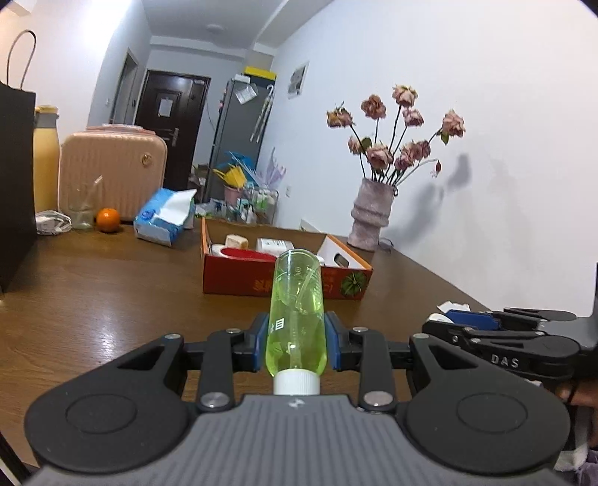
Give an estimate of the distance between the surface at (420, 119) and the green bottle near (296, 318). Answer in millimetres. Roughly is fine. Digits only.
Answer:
749
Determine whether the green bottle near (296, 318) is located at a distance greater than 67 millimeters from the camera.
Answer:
Yes
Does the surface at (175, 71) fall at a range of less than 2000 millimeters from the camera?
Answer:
No
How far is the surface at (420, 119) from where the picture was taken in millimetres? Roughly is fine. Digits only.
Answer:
667
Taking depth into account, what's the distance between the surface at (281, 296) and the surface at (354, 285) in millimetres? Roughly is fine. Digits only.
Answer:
415
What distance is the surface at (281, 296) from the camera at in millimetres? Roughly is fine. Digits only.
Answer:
147
